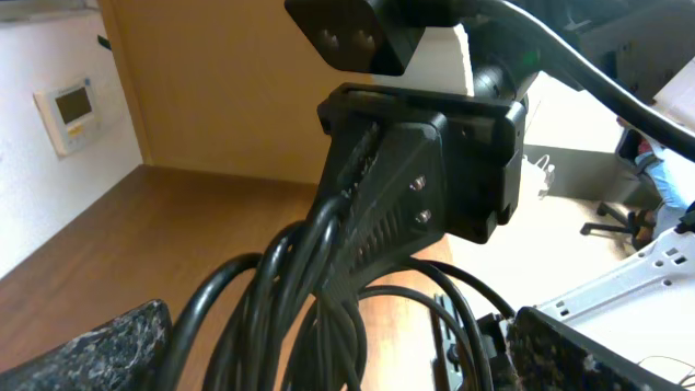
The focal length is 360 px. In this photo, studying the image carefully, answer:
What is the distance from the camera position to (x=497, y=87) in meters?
0.177

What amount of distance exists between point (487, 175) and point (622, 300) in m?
0.275

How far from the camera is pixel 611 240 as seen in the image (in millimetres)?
2264

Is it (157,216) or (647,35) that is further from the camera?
(157,216)

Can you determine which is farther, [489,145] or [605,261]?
[605,261]

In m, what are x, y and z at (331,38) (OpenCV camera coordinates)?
(-0.007, -0.063, 0.143)

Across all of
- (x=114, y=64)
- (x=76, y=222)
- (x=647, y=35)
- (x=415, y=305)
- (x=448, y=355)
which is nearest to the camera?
(x=647, y=35)

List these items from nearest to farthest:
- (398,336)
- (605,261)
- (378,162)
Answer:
(378,162) → (398,336) → (605,261)

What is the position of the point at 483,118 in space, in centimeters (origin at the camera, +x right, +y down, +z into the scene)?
(5.4, -3.1, 14.2)

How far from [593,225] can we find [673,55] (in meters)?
2.619

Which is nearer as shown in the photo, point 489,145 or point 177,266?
point 489,145

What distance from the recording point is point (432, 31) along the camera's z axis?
0.136m

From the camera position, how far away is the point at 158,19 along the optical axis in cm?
76.8

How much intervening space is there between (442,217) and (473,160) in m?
0.029

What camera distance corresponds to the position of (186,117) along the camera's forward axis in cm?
88.5

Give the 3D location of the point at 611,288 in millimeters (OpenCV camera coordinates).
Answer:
(246, 87, 327)

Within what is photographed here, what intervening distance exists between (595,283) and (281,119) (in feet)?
2.333

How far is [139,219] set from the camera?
0.764 m

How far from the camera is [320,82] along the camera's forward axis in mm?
807

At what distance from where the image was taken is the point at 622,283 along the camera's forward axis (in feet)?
1.061

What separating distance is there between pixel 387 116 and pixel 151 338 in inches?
4.43

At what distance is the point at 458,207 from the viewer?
0.543 ft

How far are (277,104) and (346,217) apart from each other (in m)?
0.768
